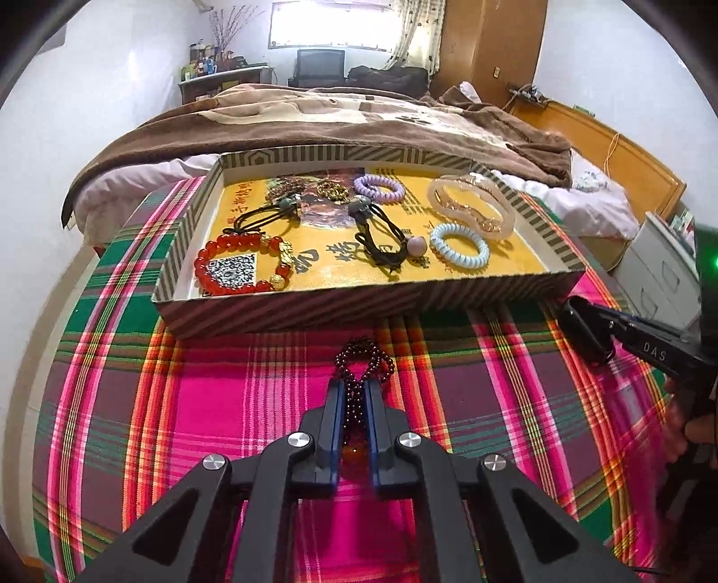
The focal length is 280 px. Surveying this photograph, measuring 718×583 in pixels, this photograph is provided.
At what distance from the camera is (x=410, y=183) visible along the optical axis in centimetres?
29.6

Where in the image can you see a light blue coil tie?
(459, 245)

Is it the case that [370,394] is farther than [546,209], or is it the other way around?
[546,209]

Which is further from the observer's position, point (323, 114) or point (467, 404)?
point (323, 114)

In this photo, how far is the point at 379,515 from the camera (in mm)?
98

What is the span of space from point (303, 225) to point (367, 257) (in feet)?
0.21

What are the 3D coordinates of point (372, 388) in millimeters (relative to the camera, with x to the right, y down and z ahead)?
(7, 30, 110)

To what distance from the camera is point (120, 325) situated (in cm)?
14.1

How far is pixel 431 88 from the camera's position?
1.80 m

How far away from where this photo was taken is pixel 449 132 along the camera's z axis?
808 mm

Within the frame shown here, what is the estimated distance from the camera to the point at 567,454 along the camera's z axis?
11.6 centimetres

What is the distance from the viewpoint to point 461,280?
149mm

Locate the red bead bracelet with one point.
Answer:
[244, 268]

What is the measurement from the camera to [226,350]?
14.3cm

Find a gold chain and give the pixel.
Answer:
(333, 191)

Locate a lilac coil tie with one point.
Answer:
(379,189)

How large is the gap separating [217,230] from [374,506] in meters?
0.23

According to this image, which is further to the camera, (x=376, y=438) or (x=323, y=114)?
(x=323, y=114)

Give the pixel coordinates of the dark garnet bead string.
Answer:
(365, 364)

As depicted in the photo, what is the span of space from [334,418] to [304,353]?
0.06 m

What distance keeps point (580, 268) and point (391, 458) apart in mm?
240

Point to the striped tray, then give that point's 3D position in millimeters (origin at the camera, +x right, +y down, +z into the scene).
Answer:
(313, 314), at (-23, 0, 147)

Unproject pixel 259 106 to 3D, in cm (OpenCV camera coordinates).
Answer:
(-29.7, -63.9, 63.1)
